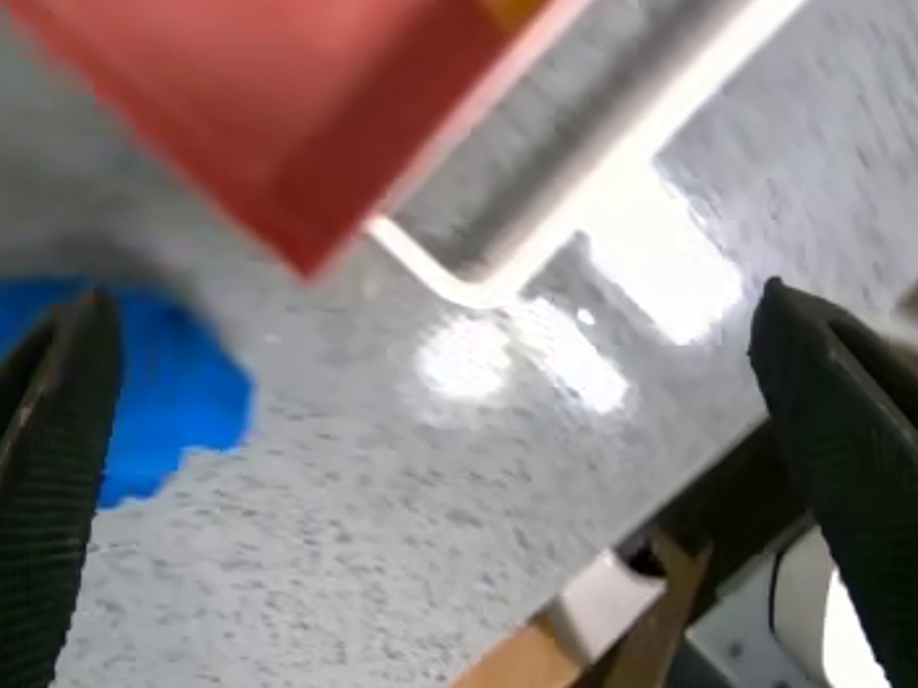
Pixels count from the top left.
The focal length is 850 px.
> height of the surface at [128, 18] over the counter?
It's 0.0 centimeters up.
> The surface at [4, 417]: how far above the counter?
Its height is 19.6 centimeters.
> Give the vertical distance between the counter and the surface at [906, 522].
It's 21.2 centimeters up.
